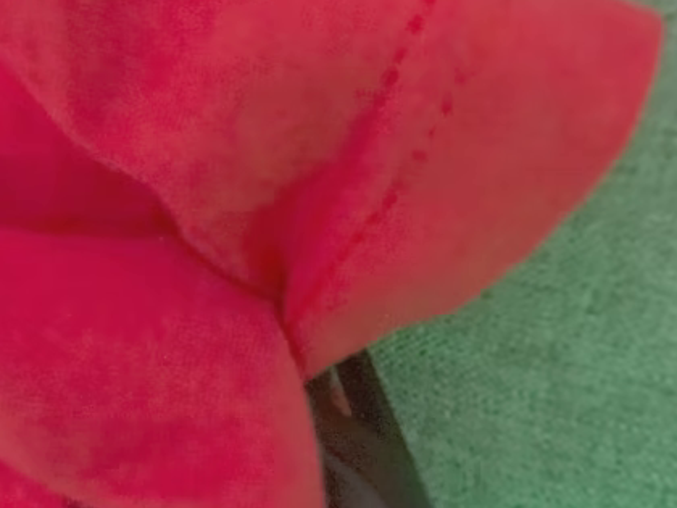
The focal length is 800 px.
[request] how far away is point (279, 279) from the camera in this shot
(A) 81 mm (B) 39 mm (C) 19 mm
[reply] A
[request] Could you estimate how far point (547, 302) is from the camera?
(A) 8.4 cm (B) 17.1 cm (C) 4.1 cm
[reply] A
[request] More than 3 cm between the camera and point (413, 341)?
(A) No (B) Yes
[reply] B
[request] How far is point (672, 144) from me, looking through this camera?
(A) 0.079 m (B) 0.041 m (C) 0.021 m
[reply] A
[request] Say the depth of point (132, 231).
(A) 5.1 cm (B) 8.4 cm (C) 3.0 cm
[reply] B
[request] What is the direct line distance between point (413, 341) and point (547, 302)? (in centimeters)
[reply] 1.4 cm.
